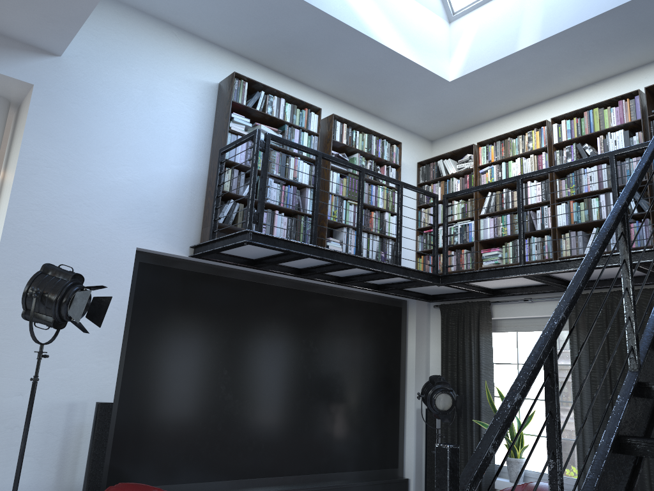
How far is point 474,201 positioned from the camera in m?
6.27

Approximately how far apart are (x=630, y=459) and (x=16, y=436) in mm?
3800

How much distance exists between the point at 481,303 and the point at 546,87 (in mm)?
2380

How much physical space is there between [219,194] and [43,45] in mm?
1758

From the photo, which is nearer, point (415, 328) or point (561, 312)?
point (561, 312)

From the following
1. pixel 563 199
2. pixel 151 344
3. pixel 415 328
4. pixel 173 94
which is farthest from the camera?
pixel 415 328

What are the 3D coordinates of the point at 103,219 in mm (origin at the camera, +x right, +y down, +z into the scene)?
(-1781, -25, 4516)

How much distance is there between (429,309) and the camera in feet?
22.3

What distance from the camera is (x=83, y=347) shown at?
4.26m

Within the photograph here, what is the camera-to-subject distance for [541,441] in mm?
5556

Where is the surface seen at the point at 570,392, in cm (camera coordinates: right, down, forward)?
(234, 162, 543)

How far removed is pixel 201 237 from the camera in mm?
5010

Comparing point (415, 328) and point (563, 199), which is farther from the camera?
point (415, 328)

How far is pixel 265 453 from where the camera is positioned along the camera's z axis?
205 inches

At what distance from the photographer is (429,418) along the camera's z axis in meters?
6.19

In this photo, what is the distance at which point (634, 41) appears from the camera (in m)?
5.04

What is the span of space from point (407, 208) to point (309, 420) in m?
2.73

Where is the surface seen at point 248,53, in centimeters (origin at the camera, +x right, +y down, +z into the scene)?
(-78, -167, 560)

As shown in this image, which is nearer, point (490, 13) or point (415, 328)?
point (490, 13)

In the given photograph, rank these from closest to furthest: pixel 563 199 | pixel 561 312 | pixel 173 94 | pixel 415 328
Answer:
pixel 561 312 → pixel 173 94 → pixel 563 199 → pixel 415 328

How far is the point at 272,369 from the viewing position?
5406mm

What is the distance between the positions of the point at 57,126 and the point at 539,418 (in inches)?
203

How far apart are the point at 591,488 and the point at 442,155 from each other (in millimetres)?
5444
